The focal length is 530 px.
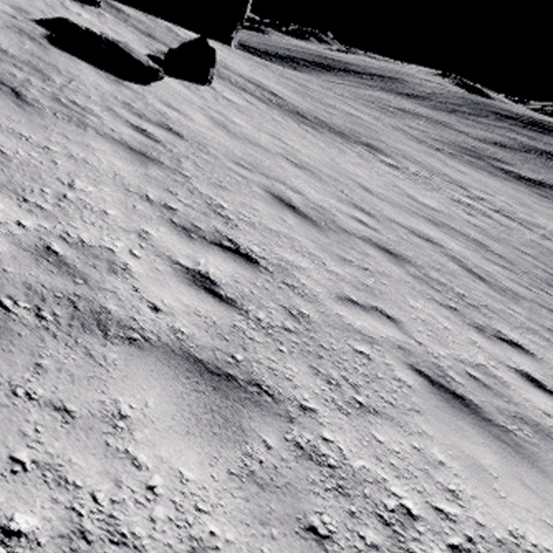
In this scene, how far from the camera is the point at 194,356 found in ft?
10.6

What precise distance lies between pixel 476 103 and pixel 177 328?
246 feet

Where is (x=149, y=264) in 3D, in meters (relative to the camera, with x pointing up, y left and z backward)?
(0.10, 0.98, -3.98)

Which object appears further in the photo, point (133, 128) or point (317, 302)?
point (133, 128)

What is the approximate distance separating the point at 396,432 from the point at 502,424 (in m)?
1.58

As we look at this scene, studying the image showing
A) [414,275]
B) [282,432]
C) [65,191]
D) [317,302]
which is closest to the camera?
[282,432]

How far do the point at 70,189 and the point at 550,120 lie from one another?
252 feet

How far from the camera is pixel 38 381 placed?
238cm

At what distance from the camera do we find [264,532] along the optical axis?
2368 millimetres

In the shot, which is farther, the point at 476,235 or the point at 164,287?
the point at 476,235

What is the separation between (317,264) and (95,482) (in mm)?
4425

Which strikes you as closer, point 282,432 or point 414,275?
point 282,432

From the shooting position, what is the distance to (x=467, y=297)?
27.6ft

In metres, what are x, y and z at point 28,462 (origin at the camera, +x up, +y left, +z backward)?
(-0.73, 0.98, -2.00)

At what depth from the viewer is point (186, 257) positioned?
14.6ft

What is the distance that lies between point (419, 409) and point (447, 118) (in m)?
52.9

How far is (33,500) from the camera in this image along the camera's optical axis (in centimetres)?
189

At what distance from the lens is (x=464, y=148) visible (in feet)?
124

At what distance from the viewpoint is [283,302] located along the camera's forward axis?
186 inches

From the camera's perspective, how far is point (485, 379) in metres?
5.62

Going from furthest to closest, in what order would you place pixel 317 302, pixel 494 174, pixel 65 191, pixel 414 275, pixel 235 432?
1. pixel 494 174
2. pixel 414 275
3. pixel 317 302
4. pixel 65 191
5. pixel 235 432

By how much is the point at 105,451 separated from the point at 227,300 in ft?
6.57

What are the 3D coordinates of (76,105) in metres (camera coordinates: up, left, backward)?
(2.34, 2.73, -6.87)
